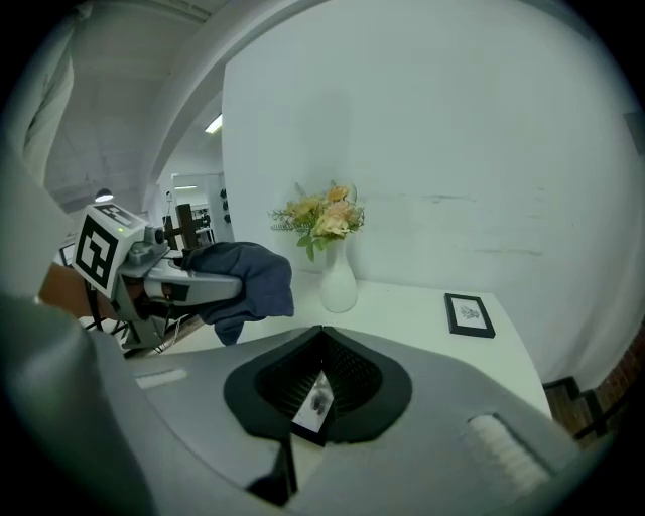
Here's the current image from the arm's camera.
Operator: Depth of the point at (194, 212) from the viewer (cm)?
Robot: Estimated at 369.6 cm.
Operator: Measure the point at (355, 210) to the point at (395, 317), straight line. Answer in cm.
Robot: roughly 27.7 cm
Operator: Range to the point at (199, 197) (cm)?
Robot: That's 363.0 cm.
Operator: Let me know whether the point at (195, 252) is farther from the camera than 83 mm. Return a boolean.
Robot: True
